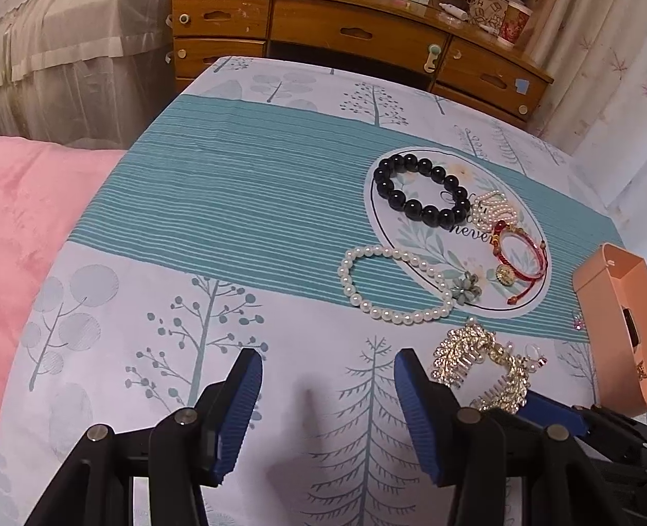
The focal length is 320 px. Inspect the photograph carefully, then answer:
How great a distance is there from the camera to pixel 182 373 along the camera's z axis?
15.8 cm

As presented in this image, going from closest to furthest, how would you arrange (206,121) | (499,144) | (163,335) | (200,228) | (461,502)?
1. (461,502)
2. (163,335)
3. (200,228)
4. (206,121)
5. (499,144)

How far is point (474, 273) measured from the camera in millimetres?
231

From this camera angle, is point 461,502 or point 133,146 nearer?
point 461,502

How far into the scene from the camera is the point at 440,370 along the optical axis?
181 millimetres

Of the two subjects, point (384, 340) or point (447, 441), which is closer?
point (447, 441)

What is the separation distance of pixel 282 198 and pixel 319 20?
76.0 cm

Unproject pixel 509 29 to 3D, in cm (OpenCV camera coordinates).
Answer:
(61.7, -79.0, 69.8)

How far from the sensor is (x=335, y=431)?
0.154 metres

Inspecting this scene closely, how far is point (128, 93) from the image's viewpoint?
814 millimetres

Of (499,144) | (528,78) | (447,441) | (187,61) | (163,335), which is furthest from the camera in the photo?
(187,61)

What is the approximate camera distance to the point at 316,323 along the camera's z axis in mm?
189

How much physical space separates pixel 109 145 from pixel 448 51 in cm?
124.7

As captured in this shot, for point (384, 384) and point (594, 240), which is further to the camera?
point (594, 240)

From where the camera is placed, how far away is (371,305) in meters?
0.199

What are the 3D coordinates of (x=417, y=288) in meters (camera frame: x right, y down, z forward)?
(0.066, 0.018, 0.215)

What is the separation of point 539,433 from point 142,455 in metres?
0.109

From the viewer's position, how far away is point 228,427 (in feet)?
0.259

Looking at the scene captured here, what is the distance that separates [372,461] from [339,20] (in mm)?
932

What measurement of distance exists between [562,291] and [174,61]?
3.859ft

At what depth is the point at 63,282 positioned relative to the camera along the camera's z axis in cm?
17.1

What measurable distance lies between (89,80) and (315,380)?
124.1 centimetres

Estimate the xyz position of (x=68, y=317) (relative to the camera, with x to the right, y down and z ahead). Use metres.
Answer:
(-0.171, 0.035, 0.159)
